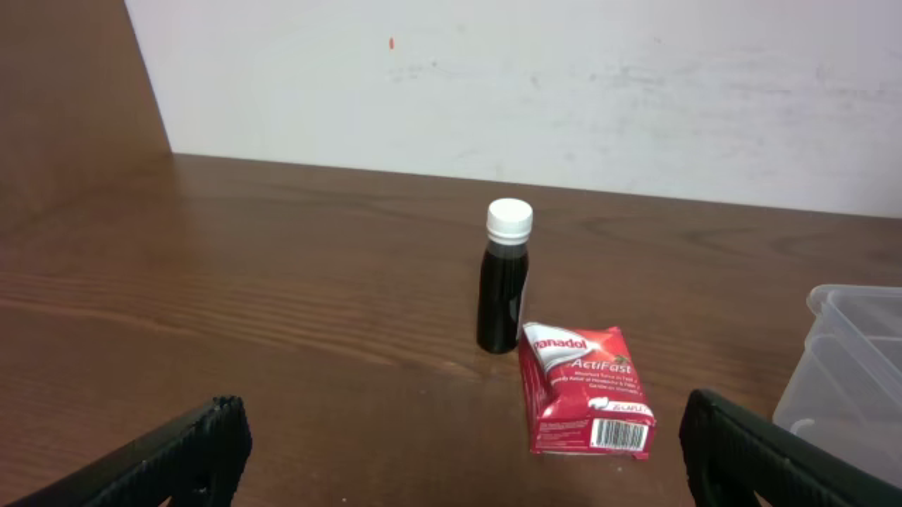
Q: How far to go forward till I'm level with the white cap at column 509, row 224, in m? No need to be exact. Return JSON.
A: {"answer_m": 0.20}
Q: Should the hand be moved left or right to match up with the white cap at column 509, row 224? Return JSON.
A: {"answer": "right"}
